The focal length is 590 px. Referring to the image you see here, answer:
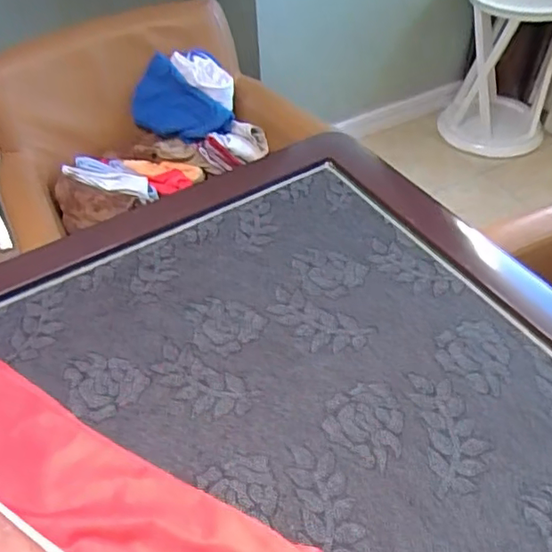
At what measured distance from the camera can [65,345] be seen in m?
0.763

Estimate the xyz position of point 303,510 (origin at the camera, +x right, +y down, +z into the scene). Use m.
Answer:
(0.028, 0.241, 0.604)

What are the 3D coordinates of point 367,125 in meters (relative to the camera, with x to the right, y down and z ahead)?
(0.358, -0.589, 2.307)

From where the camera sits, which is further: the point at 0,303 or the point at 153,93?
the point at 153,93

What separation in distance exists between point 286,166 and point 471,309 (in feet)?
1.298

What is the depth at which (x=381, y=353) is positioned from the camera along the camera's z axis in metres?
0.734

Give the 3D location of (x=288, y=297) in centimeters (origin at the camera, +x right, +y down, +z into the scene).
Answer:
(1.6, 3.0, 80.1)

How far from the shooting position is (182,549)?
551mm

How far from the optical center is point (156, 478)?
61.1 cm

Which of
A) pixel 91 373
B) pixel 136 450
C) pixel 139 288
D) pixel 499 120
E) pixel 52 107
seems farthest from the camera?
pixel 499 120

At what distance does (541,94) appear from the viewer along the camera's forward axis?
7.849 feet

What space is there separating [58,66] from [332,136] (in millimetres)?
546

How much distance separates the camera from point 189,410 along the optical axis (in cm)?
68.5

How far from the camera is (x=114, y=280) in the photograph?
83.6 centimetres

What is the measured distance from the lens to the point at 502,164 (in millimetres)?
2207

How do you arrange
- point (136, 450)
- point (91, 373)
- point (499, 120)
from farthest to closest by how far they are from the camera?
point (499, 120) > point (91, 373) > point (136, 450)

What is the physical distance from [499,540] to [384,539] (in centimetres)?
11.2

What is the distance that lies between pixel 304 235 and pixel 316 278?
82mm

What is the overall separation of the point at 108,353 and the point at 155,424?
12.6 centimetres

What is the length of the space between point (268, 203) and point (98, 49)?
528 mm

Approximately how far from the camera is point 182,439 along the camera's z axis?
2.161ft

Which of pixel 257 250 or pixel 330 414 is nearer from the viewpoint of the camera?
pixel 330 414
